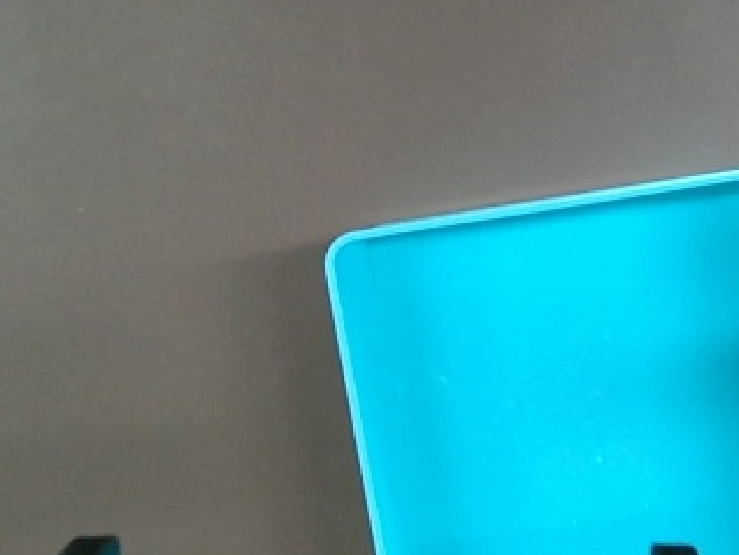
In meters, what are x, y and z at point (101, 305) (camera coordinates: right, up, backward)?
(-0.149, -0.015, -0.520)

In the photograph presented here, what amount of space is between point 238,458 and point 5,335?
0.15m

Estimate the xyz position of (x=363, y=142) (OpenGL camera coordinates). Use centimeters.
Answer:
(-0.2, 7.4, -49.4)

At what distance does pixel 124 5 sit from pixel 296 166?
0.13 meters

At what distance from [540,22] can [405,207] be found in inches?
4.93

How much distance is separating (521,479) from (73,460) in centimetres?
25.7

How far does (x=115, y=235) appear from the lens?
512mm

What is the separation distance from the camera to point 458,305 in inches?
19.76

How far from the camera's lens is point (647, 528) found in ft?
1.69

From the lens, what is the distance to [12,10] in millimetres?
496

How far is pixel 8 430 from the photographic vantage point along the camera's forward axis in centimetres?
53.6

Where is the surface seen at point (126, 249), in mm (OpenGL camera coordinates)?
(-134, 16, -513)

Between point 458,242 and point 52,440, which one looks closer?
point 458,242

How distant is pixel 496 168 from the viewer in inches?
19.33

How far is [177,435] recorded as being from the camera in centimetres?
52.9

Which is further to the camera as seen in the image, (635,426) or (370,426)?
(635,426)

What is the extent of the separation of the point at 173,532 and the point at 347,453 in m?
0.11

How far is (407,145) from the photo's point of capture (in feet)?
1.61

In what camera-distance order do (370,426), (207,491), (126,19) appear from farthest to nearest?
(207,491) → (126,19) → (370,426)

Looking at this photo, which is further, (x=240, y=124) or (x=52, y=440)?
(x=52, y=440)

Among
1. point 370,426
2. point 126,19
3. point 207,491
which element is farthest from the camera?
point 207,491

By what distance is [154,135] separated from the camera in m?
0.50

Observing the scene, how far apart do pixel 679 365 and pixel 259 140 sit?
26.7cm
